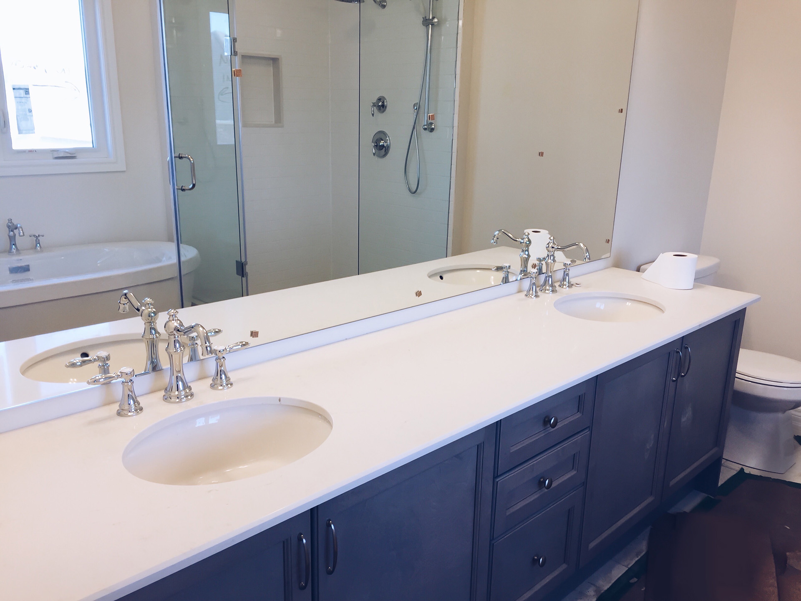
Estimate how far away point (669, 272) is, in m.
2.588
